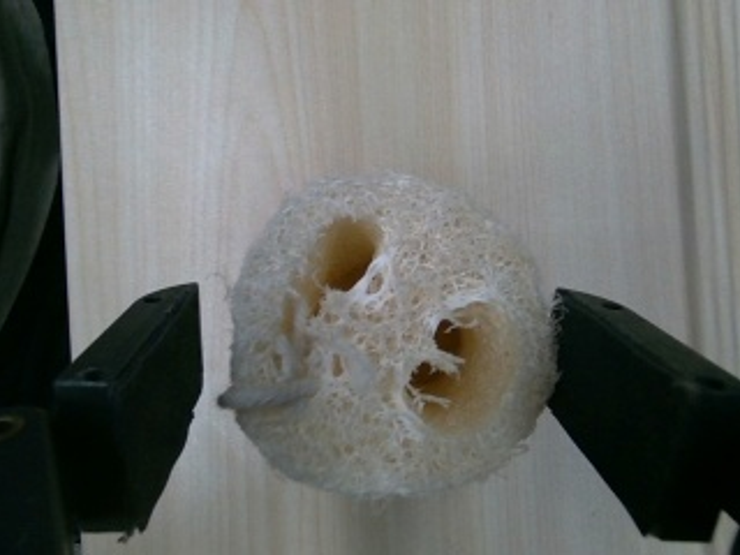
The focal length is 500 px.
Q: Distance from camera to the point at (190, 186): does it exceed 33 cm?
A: nope
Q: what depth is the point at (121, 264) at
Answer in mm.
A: The camera is 170 mm from the point at (121, 264).
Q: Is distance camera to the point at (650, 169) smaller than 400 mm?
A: yep
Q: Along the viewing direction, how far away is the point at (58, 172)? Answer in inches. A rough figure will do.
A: The depth is 10 in.
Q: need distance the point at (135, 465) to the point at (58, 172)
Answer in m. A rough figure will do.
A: 0.24 m or so.
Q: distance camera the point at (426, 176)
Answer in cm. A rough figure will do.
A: It's about 17 cm away.
